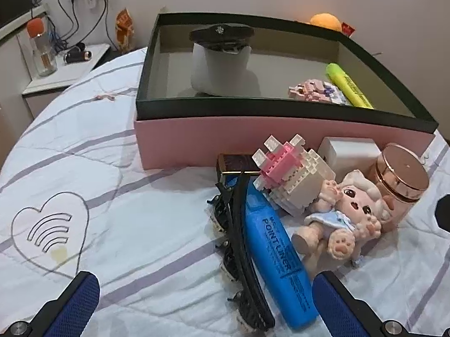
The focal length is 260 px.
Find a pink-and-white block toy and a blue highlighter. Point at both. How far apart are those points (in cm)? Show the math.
Pink-and-white block toy: at (293, 175), depth ~ 15.3 cm
Blue highlighter: at (277, 254), depth ~ 14.2 cm
Offset across the image ~ 4.9 cm
Depth offset = 15.3 - 14.2 = 1.1 cm
Straight-line distance = sqrt(offset across the image**2 + depth offset**2) = sqrt(4.9**2 + 1.1**2) = 5.0 cm
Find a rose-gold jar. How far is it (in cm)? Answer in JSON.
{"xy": [404, 175], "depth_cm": 13.5}
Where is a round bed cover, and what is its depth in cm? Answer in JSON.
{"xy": [147, 217], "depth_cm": 16.5}
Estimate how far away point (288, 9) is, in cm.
89.3
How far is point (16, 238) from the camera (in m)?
0.147
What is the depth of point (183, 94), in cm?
24.5
